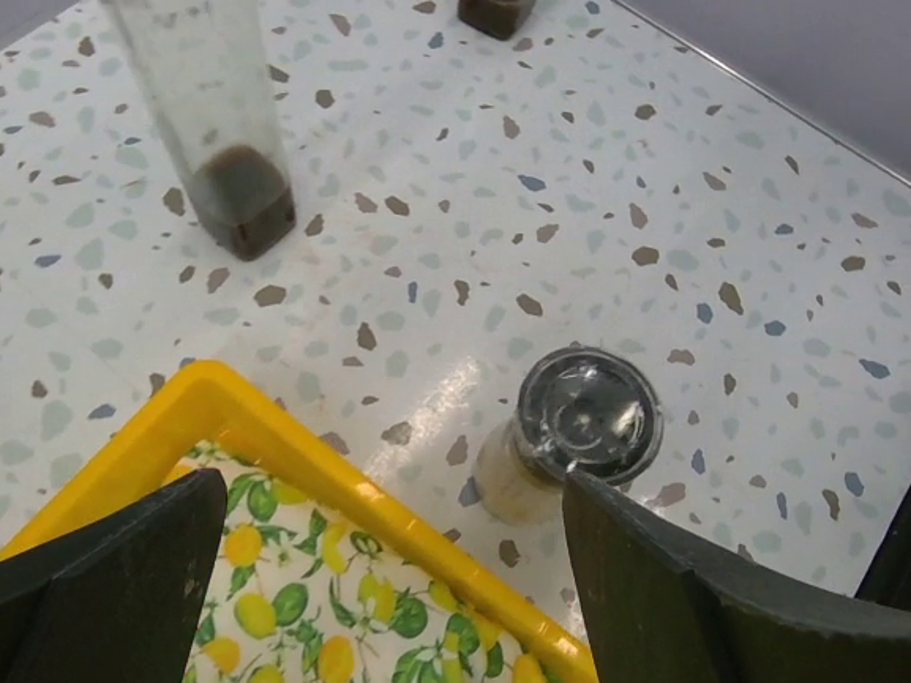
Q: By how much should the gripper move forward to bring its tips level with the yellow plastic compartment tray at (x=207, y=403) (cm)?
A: Approximately 13.6 cm.
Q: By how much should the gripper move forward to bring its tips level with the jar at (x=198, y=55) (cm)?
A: Approximately 21.2 cm.
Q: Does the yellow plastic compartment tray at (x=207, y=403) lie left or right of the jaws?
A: Left, I think.
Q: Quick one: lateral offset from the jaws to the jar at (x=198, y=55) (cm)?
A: From here, 9.3 cm left.
